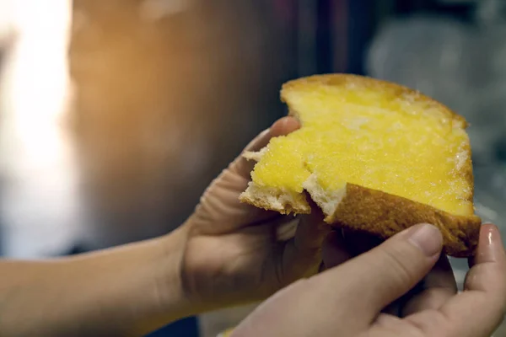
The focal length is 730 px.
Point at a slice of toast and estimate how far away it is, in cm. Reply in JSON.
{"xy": [369, 160], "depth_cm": 33.0}
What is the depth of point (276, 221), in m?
0.414
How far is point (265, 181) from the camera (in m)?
0.320
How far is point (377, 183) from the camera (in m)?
0.318
